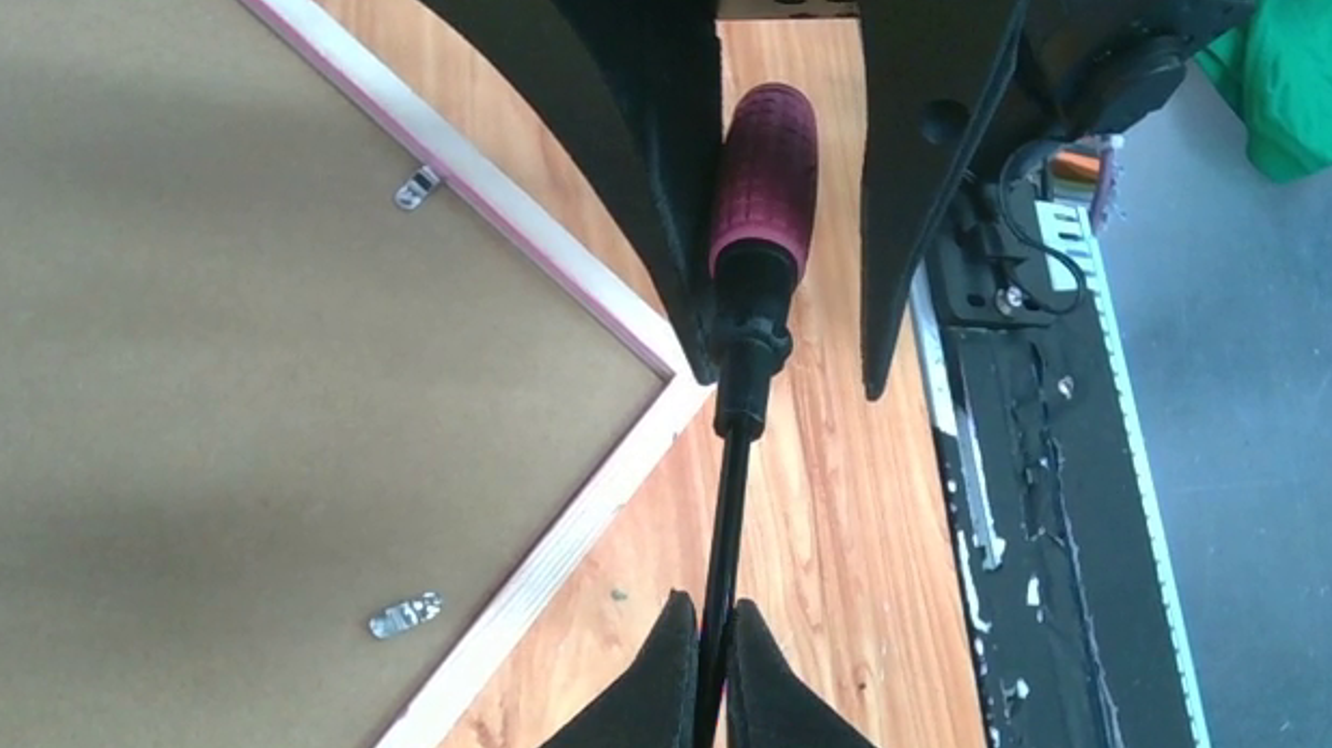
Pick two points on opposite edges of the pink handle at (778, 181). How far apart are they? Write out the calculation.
Real size ~ 1.9 cm
Opposite edges: (718, 175), (814, 186)
Apparent size = sqrt((814 - 718)**2 + (186 - 175)**2) = 97 px
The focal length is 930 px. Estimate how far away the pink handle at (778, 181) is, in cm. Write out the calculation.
Distance = focal length * real size / apparent size = 930 * 1.9 / 97 = 18.2 cm
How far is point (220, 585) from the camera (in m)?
0.272
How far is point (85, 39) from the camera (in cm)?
29.4
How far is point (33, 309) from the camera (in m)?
0.267
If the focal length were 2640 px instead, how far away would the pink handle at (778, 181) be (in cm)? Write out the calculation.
Distance = focal length * real size / apparent size = 2640 * 1.9 / 97 = 51.7 cm
